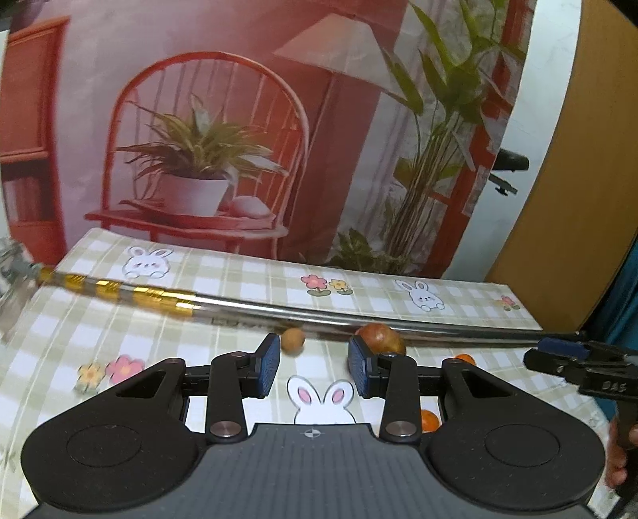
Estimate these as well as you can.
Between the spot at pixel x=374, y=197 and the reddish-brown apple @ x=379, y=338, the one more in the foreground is the reddish-brown apple @ x=379, y=338.
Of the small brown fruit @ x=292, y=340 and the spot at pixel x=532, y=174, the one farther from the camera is the spot at pixel x=532, y=174.
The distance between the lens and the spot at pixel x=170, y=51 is 34.8 cm.
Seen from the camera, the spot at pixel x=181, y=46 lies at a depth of 34.9 cm.
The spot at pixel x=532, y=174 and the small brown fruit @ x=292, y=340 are 105.9 cm apart.
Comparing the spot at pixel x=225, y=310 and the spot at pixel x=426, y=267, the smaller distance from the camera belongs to the spot at pixel x=225, y=310.
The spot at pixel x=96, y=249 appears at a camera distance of 34.9 cm.
